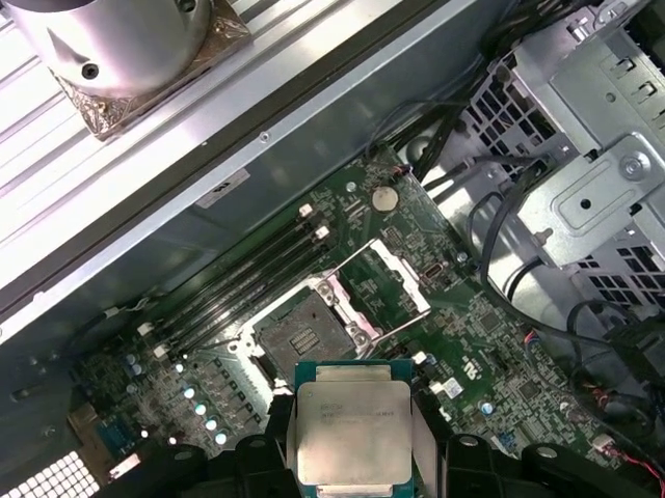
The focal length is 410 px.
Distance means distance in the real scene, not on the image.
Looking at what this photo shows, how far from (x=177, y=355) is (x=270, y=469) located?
0.760ft

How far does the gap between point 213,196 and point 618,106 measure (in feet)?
0.780

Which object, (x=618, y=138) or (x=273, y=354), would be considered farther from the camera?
(x=273, y=354)

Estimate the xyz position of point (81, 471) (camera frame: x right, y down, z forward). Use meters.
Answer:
(-0.164, 0.144, 0.268)

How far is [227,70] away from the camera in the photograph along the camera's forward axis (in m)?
0.353

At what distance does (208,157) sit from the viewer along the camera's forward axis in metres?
0.171

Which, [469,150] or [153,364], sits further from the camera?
[469,150]

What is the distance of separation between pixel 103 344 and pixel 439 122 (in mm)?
319

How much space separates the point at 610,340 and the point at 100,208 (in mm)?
395

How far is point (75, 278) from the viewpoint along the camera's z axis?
17.0 centimetres

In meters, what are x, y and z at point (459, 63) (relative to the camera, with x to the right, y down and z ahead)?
(0.092, -0.135, 0.290)

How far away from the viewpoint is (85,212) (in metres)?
0.346

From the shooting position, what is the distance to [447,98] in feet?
1.064

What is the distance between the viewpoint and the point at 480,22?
0.238 metres

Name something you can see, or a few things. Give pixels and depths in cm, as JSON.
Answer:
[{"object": "cpu", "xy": [354, 442], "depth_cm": 15.3}]

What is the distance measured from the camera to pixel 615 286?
0.295 meters

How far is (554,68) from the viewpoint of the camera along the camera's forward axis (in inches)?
9.55

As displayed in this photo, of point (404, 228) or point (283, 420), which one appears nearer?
point (283, 420)
